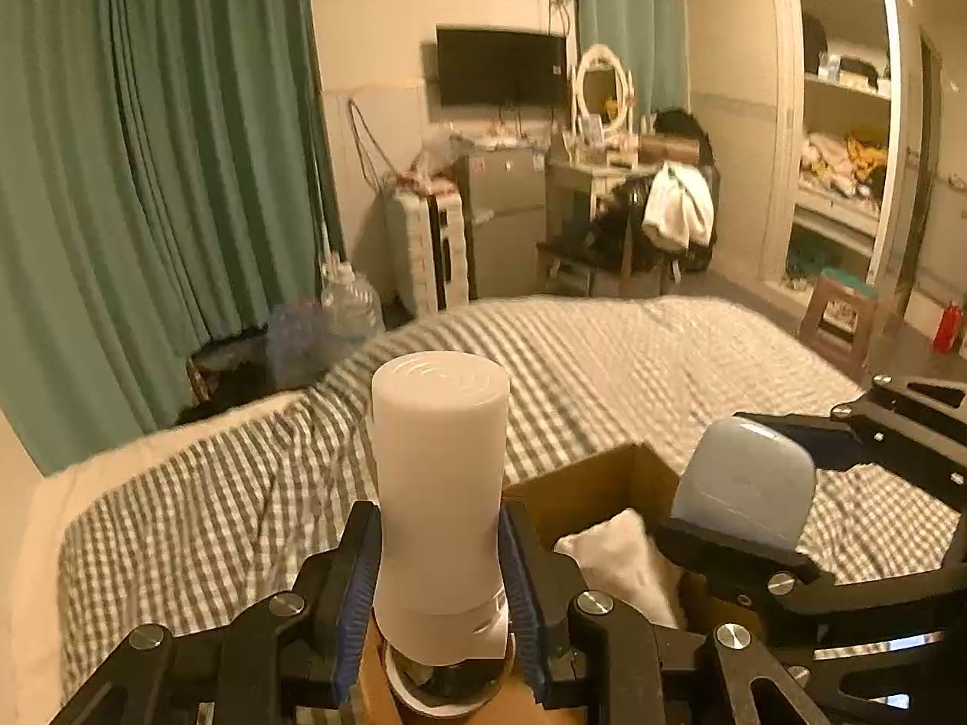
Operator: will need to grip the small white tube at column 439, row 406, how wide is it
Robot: Approximately 2.9 centimetres
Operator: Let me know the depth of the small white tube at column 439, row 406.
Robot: Approximately 9.7 centimetres
